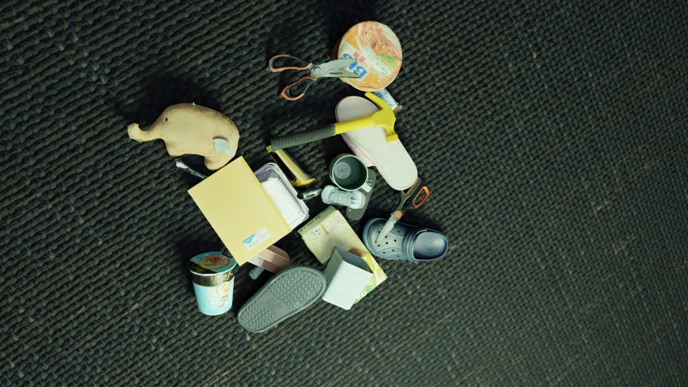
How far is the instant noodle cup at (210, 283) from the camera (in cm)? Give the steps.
Endpoints: (212, 251), (212, 315)
True size ≈ 15.0 cm
Size in the image = 315 − 251 = 64 px
Focal length ≈ 490 px
Depth = focal length × true size / size in the image = 490 × 15.0 / 64 = 114.8 cm
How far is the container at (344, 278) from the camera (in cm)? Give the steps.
Endpoints: (356, 255), (332, 304)
True size ≈ 13.0 cm
Size in the image = √((356 − 332)² + (304 − 255)²) = 55 px
Depth = focal length × true size / size in the image = 490 × 13.0 / 55 = 115.8 cm
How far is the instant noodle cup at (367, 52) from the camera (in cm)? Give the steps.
Endpoints: (367, 21), (367, 91)
True size ≈ 16.2 cm
Size in the image = 91 − 21 = 70 px
Depth = focal length × true size / size in the image = 490 × 16.2 / 70 = 113.4 cm
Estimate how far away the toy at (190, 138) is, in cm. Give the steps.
Endpoints: (130, 124), (231, 159)
True size ≈ 23.0 cm
Size in the image = √((231 − 130)² + (159 − 124)²) = 107 px
Depth = focal length × true size / size in the image = 490 × 23.0 / 107 = 105.3 cm
